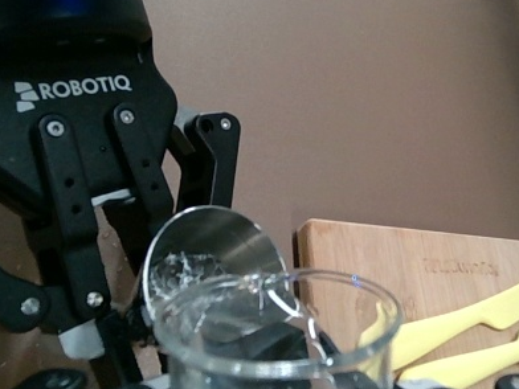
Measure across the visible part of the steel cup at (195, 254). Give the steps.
Actual size ≈ 3.9 cm
Endpoints: (142, 274), (261, 230)
Size in pixels = √((261 − 142)² + (274 − 230)²) = 127 px
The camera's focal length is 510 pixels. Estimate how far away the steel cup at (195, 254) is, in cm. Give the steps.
Distance = focal length × actual size / size in pixels = 510 × 3.9 / 127 = 15.7 cm
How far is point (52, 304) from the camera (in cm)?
13.7
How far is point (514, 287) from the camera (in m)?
0.369
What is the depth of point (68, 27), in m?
0.142
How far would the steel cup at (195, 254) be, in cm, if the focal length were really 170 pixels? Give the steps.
Distance = focal length × actual size / size in pixels = 170 × 3.9 / 127 = 5.2 cm
